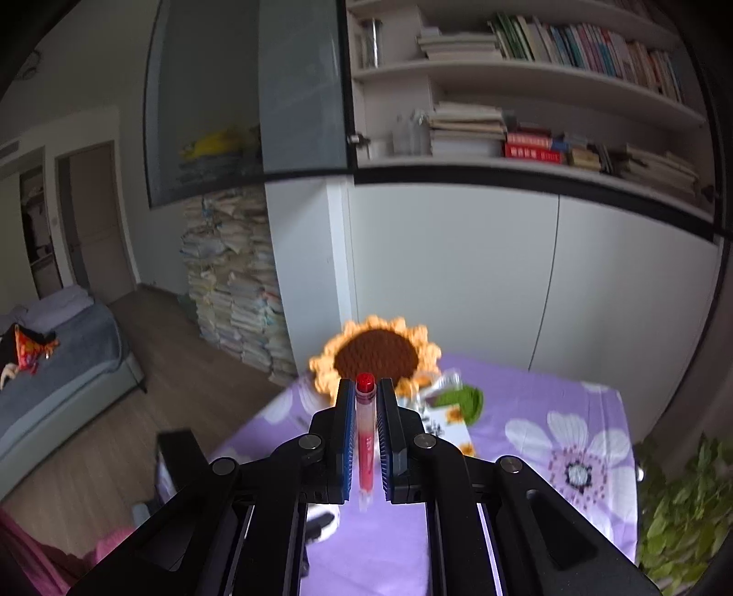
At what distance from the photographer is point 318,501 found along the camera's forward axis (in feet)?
0.216

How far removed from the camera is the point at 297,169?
51.6 cm

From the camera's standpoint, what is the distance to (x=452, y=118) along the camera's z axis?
0.529 meters

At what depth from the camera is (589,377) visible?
56.4cm

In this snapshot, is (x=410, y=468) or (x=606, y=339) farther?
(x=606, y=339)

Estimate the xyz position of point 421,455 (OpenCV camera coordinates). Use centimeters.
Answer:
(1.6, 4.1, 7.3)

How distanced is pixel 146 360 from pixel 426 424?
5.978ft

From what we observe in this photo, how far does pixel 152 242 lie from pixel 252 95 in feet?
8.769

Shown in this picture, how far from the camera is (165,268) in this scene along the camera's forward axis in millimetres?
2216

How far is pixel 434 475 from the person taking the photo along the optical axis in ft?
0.209

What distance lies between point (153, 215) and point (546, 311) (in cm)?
296.3

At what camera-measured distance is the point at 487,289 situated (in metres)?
0.626

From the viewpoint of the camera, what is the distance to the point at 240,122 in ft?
1.270

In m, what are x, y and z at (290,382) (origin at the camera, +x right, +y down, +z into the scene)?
(-0.320, 0.298, 1.182)

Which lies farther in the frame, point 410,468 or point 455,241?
point 455,241

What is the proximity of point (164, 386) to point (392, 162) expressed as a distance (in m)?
1.470

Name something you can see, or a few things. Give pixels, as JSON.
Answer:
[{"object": "red gel pen", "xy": [366, 440]}]

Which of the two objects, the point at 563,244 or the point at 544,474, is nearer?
the point at 544,474
